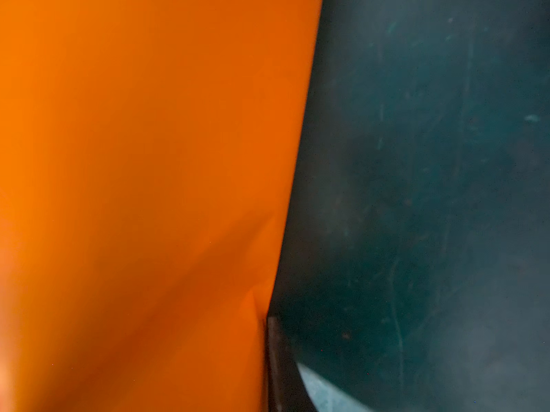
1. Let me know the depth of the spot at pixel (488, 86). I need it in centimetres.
6.9 centimetres
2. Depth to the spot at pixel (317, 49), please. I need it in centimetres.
8.1 centimetres
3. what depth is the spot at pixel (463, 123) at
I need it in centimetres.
7.1 centimetres
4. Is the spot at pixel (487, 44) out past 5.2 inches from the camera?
nope
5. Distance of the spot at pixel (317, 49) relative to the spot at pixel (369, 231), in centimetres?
6.2 centimetres
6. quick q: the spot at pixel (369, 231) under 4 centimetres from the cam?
nope
